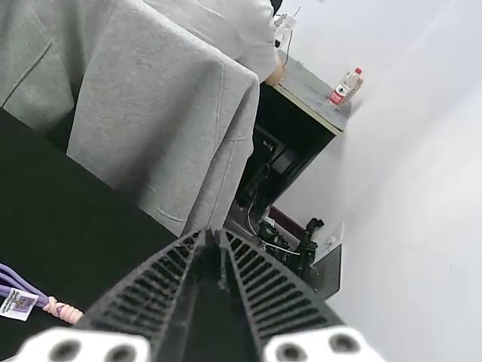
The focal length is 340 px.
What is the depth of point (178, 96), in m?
0.640
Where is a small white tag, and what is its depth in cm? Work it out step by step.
Location: (19, 303)
Endpoints: (14, 318), (22, 291)
Apparent size = √((22 − 14)² + (318 − 291)²) = 28 px
Actual size ≈ 2.9 cm
Depth = focal length × actual size / apparent size = 340 × 2.9 / 28 = 35.2 cm
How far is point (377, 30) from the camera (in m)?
1.610
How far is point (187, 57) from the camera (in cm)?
59.9
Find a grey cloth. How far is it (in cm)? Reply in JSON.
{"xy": [166, 111], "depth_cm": 65.5}
